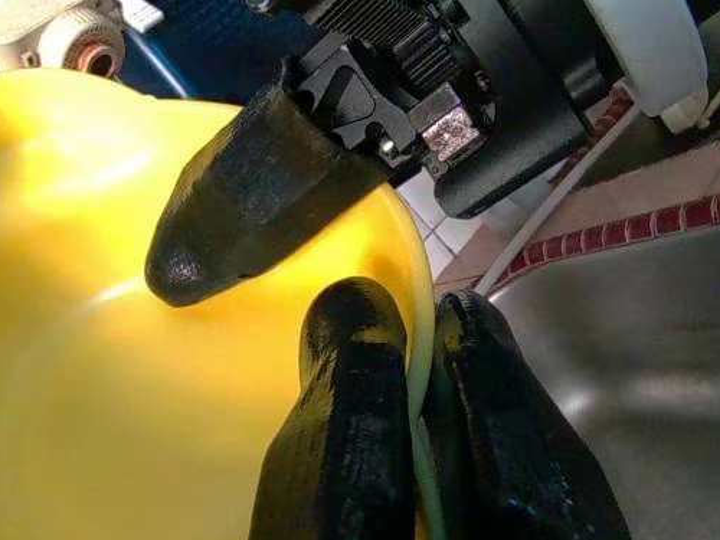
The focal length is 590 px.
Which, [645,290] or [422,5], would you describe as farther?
[645,290]

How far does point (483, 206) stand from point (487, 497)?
6.1 cm

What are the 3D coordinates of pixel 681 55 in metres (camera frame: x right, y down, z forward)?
(0.046, -0.030, 0.082)

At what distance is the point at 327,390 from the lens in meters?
0.07

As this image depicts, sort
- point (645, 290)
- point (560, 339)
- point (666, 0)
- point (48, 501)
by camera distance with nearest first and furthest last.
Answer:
point (666, 0), point (48, 501), point (645, 290), point (560, 339)

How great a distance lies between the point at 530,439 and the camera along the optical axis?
6.4 centimetres

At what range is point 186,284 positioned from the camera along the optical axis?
14.1cm

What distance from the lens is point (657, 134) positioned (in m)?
0.59

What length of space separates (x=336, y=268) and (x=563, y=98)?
0.201 ft

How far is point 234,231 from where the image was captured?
124 mm

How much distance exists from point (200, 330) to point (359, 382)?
0.283ft

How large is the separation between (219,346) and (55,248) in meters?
0.05

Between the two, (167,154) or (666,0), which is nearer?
(666,0)

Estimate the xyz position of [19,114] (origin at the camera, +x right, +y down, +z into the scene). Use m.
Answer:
(-0.082, -0.037, 0.141)

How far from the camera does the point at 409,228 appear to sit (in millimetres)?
104

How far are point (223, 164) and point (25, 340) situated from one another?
0.07 meters

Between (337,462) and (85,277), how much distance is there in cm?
11.6

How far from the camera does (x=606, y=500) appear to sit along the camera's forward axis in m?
0.06

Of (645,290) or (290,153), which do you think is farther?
(645,290)

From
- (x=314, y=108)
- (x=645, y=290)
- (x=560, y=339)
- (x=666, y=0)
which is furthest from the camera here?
(x=560, y=339)

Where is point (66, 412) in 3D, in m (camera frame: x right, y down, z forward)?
(-0.070, 0.034, 0.139)

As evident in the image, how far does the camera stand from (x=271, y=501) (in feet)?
0.20

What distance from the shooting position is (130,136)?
5.54 inches
